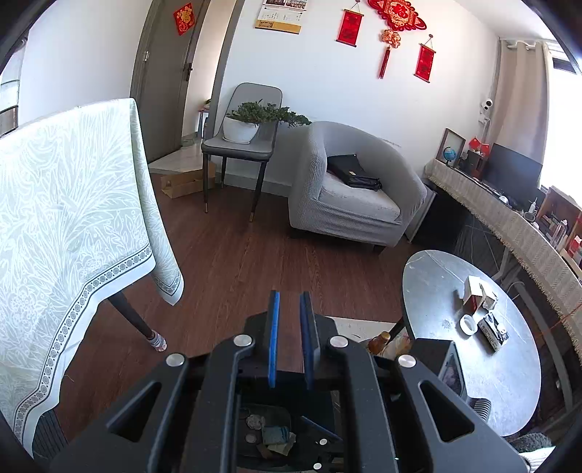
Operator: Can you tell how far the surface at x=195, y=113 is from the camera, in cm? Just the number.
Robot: 236
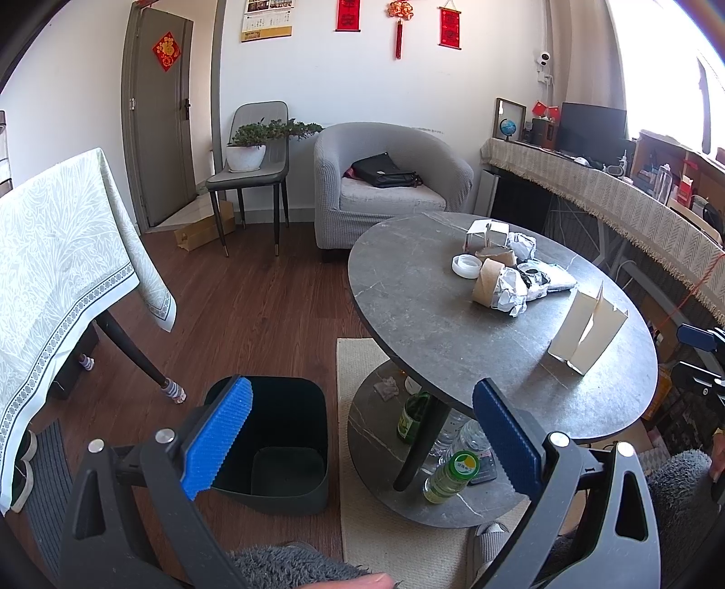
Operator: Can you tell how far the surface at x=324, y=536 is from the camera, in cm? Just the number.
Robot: 44
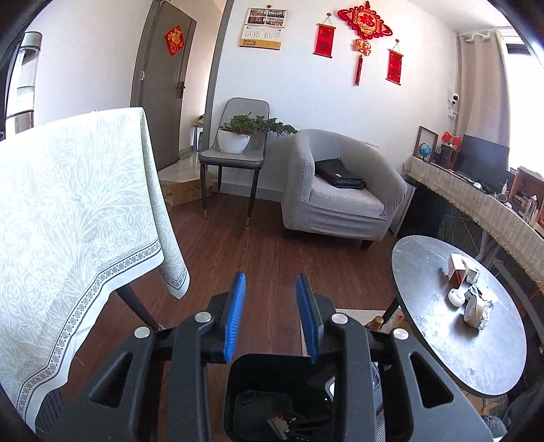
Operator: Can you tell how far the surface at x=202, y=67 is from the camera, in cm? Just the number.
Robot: 218
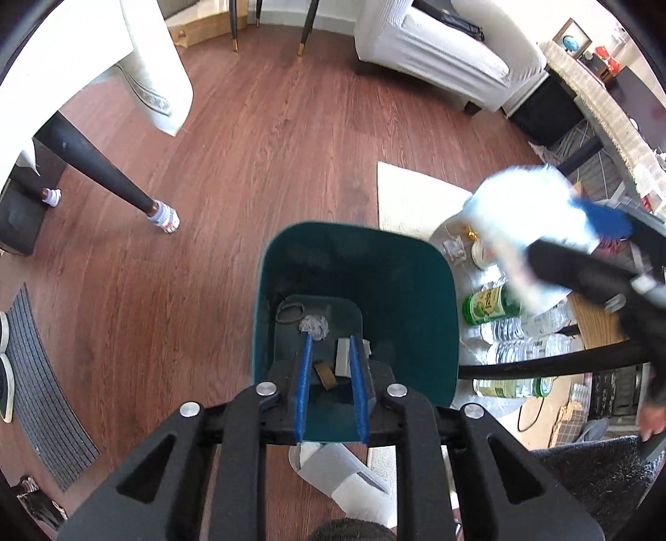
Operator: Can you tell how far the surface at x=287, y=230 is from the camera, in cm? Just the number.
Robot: 25
